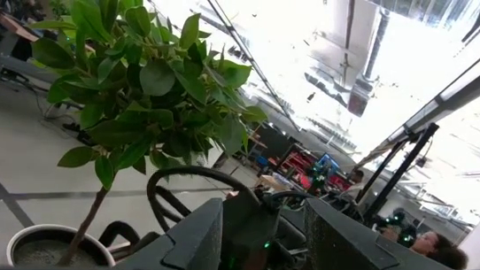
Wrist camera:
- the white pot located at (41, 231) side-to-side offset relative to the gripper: left by 28 cm
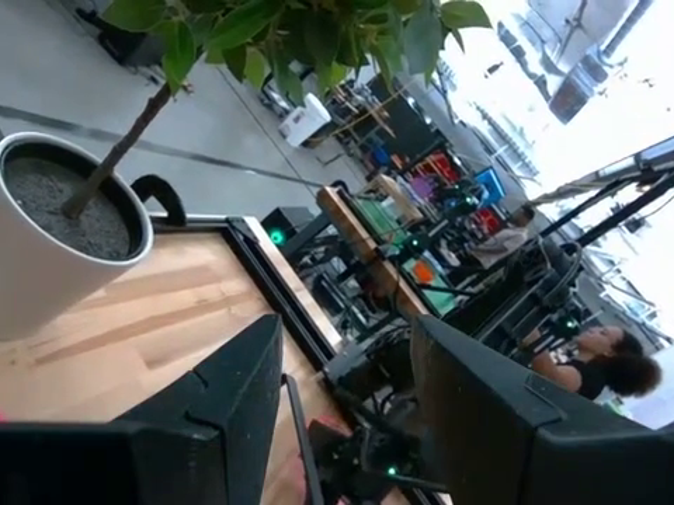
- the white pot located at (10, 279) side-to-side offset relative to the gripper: left by 23 cm
